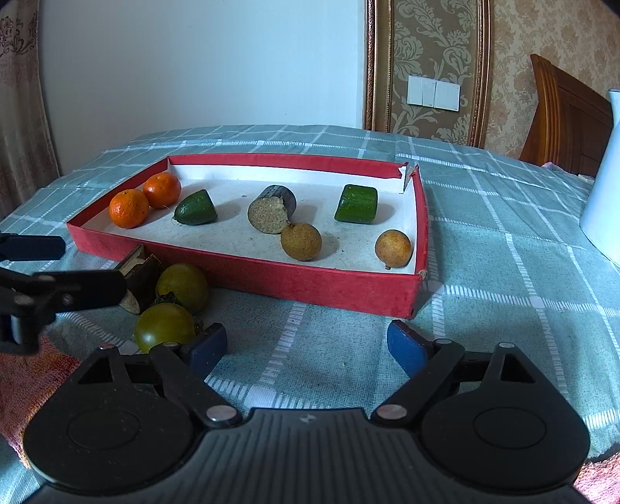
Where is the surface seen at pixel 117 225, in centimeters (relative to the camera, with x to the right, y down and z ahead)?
(-19.0, -3.5, 24.7)

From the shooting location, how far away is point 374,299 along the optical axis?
16.1 cm

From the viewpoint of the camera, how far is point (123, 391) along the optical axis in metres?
0.056

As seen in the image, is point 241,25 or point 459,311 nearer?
point 459,311

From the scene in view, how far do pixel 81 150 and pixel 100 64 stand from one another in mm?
356

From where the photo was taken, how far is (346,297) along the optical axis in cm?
16.5

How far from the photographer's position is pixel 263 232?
0.243 m

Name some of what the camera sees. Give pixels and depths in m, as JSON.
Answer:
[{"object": "checked green tablecloth", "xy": [504, 252], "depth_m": 0.224}, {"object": "red tray", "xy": [271, 277], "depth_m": 0.168}]

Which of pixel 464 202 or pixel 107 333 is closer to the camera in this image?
pixel 107 333

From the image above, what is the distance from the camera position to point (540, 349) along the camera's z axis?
13.8 cm

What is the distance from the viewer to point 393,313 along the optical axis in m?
0.165

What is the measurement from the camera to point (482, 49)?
1.929 ft

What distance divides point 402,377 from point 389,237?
0.096 meters

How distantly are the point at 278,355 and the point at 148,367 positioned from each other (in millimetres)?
82

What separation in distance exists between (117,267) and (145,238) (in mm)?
90

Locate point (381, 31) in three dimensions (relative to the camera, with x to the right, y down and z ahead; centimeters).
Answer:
(20.1, -61.8, 58.9)

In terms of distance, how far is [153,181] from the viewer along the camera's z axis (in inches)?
10.79

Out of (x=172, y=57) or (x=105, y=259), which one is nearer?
(x=105, y=259)
